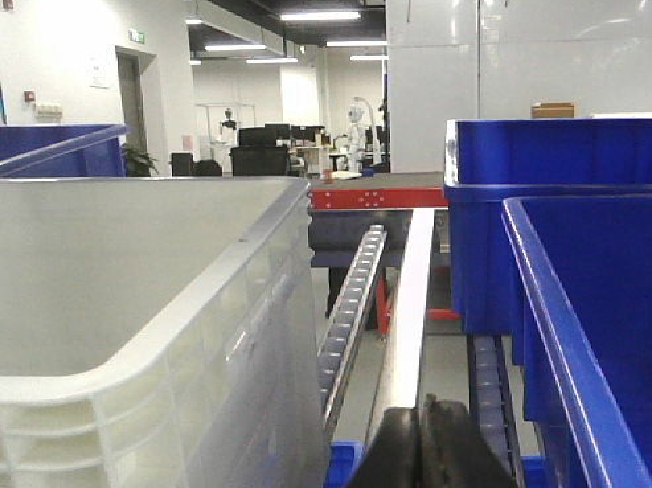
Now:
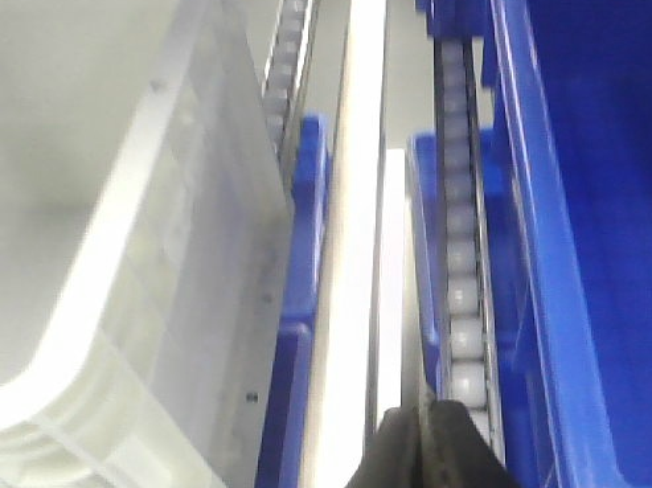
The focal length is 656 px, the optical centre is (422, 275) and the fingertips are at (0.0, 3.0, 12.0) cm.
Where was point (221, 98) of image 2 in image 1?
[286, 291]
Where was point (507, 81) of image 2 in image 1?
[531, 291]
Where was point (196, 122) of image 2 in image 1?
[266, 288]
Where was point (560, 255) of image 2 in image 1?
[592, 381]
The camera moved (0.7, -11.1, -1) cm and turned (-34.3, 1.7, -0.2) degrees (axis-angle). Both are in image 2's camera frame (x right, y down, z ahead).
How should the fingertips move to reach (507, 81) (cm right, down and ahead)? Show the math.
Same point in image 1: (531, 291)
Lens distortion: small
With the camera's turn undone = (531, 291) rotated by (34.3, -1.7, 0.2) degrees = (530, -148)
Parallax in y = -148 − 81 = -229 px
Pixels from centre = -148 − 275 = -423 px
Depth = (focal length × move down − pixels from centre × move ahead) ÷ parallax = (656 × (-11.1) − (-423) × (-1)) ÷ (-229) = (-7281.6 − 423) ÷ (-229) = -7704.6 ÷ (-229) = 33.6 cm
Right of the camera = (x − centre x) × depth ÷ focal length = (507 − 422) × 33.6 ÷ 656 = 4.4 cm
Down from the camera = (y − centre y) × depth ÷ focal length = (81 − 275) × 33.6 ÷ 656 = -9.9 cm
From the fingertips = (right, down, depth) − fingertips = (4.4, -9.9, 33.6) − (0.0, 3.0, 12.0) = (4.4, -12.9, 21.6) cm
Between the fingers? no
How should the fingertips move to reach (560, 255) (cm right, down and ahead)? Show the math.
Same point in image 1: (592, 381)
Lens distortion: small
With the camera's turn undone = (592, 381) rotated by (34.3, -1.7, 0.2) degrees = (585, -31)
Parallax in y = -31 − 255 = -286 px
Pixels from centre = -31 − 275 = -306 px
Depth = (focal length × move down − pixels from centre × move ahead) ÷ parallax = (656 × (-11.1) − (-306) × (-1)) ÷ (-286) = (-7281.6 − 306) ÷ (-286) = -7587.6 ÷ (-286) = 26.5 cm
Right of the camera = (x − centre x) × depth ÷ focal length = (560 − 422) × 26.5 ÷ 656 = 5.6 cm
Down from the camera = (y − centre y) × depth ÷ focal length = (255 − 275) × 26.5 ÷ 656 = -0.8 cm
From the fingertips = (right, down, depth) − fingertips = (5.6, -0.8, 26.5) − (0.0, 3.0, 12.0) = (5.6, -3.8, 14.5) cm
Between the fingers? no
